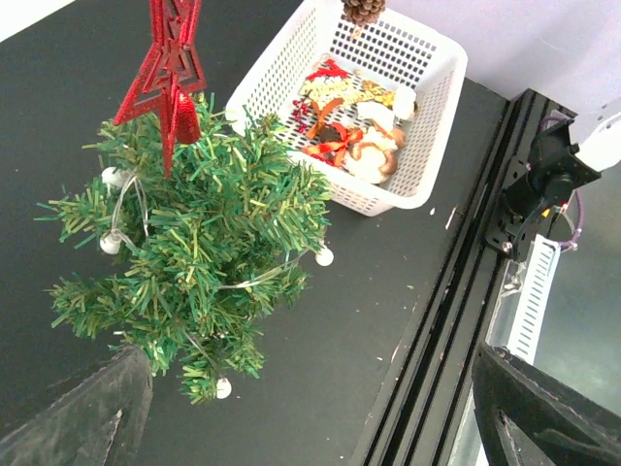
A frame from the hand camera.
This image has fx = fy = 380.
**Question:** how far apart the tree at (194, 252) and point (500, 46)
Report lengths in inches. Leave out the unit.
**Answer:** 30.5

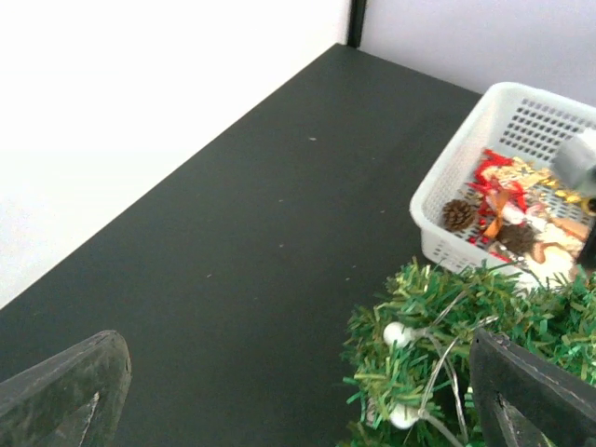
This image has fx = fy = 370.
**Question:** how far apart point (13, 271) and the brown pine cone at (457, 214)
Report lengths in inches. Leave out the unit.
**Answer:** 22.8

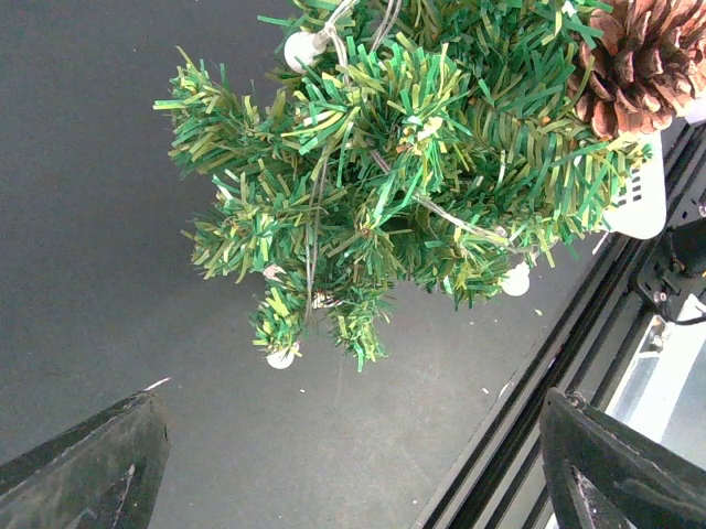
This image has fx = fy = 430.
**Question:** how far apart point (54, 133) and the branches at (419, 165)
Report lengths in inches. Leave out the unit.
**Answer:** 12.8

